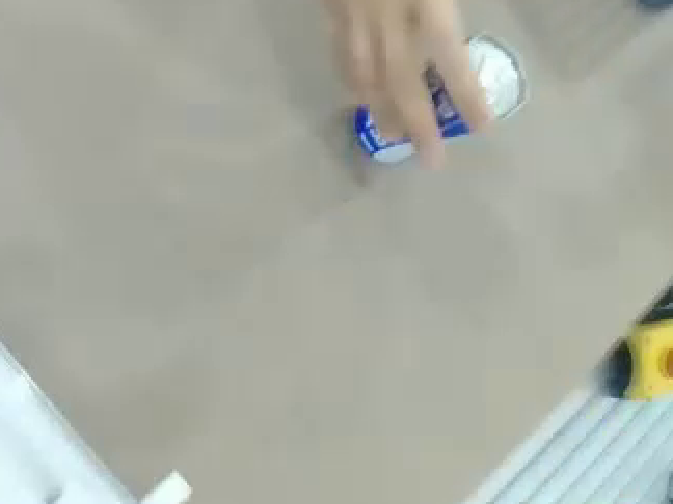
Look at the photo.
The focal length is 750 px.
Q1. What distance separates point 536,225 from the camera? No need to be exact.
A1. Roughly 575 millimeters.

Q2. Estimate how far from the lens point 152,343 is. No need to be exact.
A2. Roughly 452 millimeters.

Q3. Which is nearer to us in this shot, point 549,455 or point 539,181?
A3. Point 539,181.

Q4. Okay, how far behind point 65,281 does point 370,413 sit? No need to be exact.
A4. Roughly 73 millimeters.

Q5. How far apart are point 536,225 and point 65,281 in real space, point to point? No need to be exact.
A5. Roughly 352 millimeters.

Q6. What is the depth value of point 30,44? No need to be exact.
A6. Roughly 437 millimeters.

